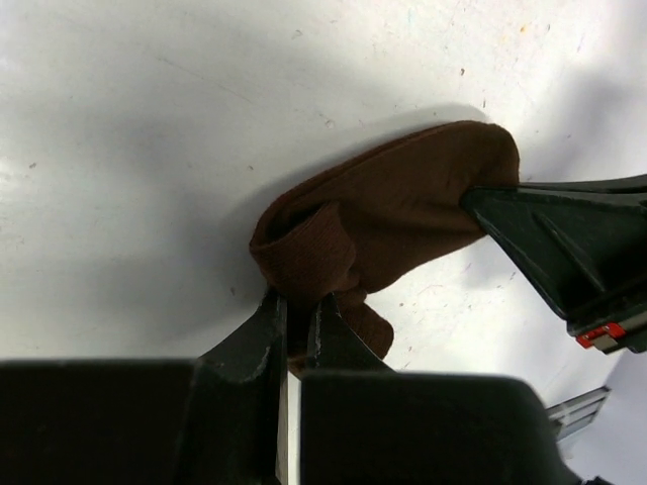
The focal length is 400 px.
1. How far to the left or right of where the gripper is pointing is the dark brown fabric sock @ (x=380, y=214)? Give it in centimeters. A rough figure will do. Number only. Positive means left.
-3
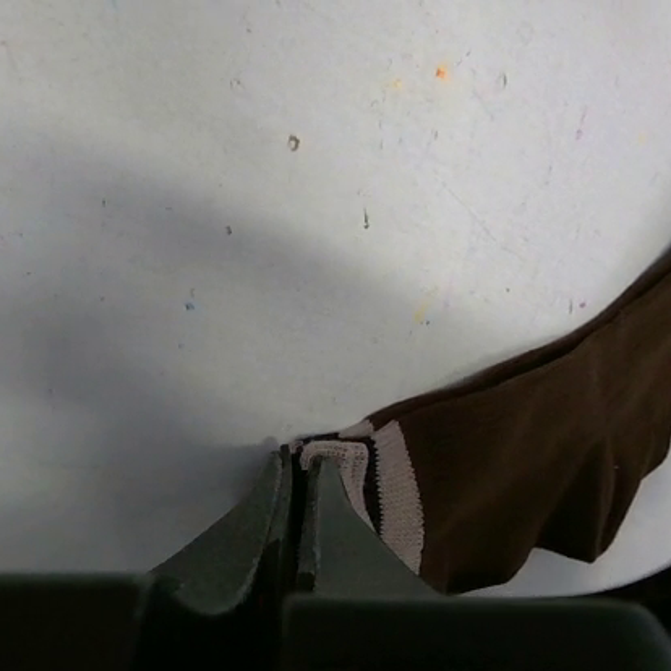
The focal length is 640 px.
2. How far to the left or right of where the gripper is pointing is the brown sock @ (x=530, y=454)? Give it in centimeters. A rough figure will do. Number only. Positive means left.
-7
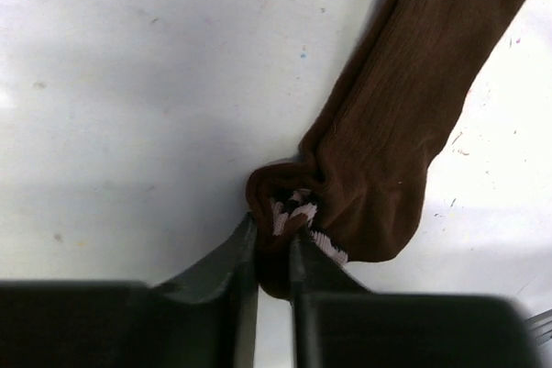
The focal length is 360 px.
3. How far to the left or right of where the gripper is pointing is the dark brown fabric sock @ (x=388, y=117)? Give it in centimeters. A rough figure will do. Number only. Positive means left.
-5
